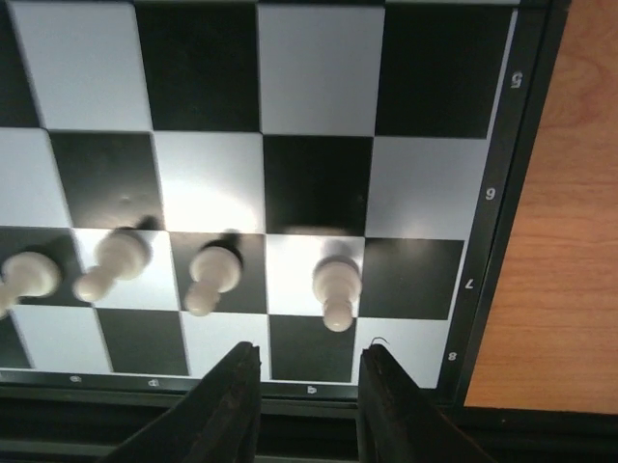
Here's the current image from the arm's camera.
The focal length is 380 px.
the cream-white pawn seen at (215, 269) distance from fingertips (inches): 1.7
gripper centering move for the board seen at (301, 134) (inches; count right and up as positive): -0.2, +2.0
